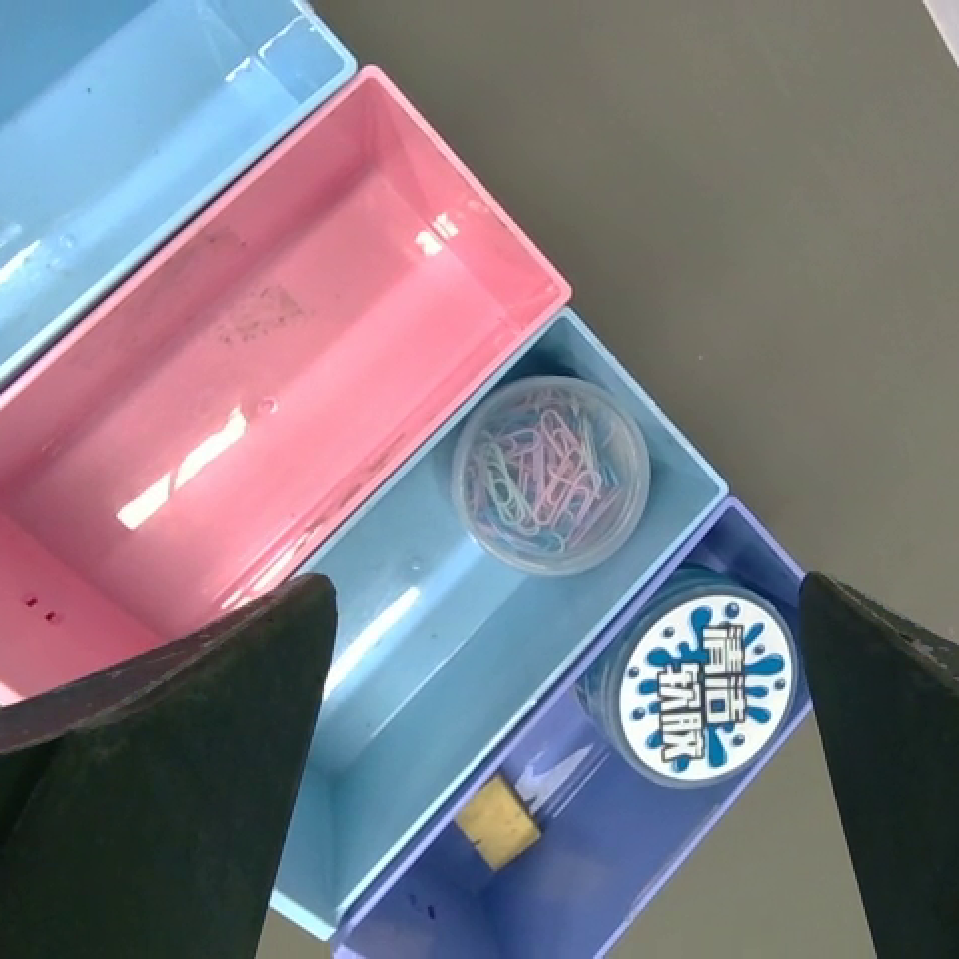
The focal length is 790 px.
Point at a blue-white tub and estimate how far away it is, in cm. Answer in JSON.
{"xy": [708, 676], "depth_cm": 23.5}
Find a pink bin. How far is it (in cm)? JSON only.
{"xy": [244, 400], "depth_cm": 25.1}
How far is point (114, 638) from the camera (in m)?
0.23
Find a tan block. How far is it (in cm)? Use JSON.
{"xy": [498, 820], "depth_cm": 28.3}
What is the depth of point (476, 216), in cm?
21.5
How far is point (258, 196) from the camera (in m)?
0.20
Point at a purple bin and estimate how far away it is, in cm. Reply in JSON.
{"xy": [546, 912], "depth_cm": 26.5}
